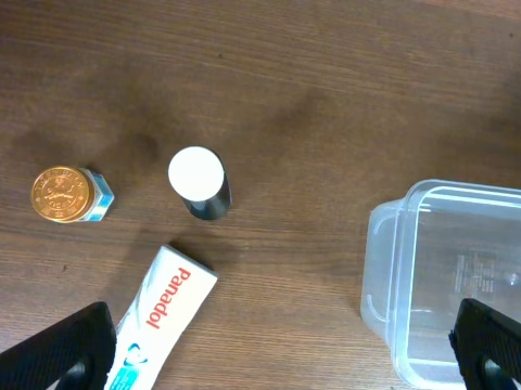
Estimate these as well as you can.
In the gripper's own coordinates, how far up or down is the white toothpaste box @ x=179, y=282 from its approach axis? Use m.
0.105 down
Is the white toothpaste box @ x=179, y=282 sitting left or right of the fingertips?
left
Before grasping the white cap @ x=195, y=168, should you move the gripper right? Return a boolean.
False
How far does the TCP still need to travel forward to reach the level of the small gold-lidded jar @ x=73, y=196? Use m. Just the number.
0.147
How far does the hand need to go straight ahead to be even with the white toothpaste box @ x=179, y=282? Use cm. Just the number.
14.1
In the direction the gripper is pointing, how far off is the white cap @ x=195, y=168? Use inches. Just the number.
4.5
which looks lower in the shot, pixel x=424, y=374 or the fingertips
Pixel x=424, y=374
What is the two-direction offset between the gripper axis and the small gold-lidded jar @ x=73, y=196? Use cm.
14.9 to the left, 3.5 down
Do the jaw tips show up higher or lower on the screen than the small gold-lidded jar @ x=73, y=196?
Lower
